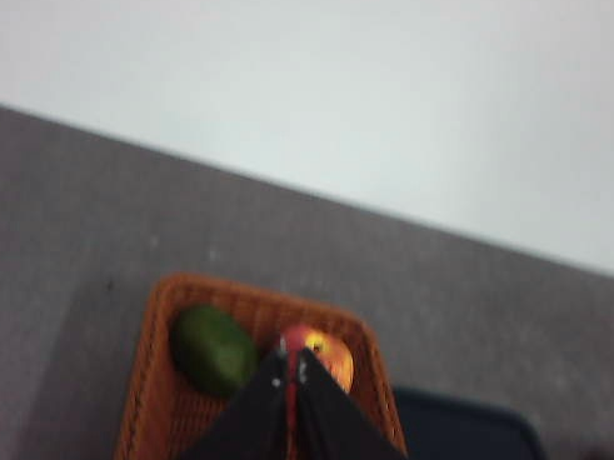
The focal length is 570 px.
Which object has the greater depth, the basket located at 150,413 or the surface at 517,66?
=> the surface at 517,66
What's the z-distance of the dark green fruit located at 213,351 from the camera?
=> about 16.7 inches
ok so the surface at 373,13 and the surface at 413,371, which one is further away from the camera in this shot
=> the surface at 373,13
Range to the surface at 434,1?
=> about 26.6 inches
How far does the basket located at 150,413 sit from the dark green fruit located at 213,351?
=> about 2.7 inches
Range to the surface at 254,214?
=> about 27.9 inches
